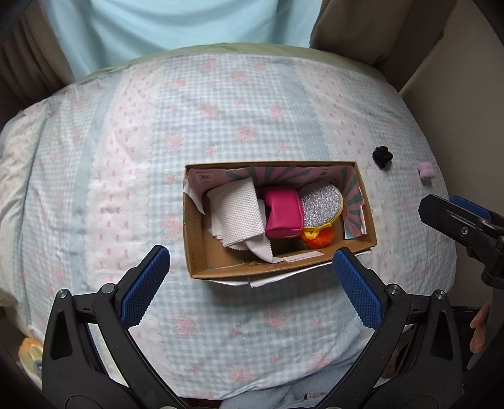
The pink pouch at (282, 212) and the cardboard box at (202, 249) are 152 millimetres apart.
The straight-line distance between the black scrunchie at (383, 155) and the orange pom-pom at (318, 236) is 318 millimetres.
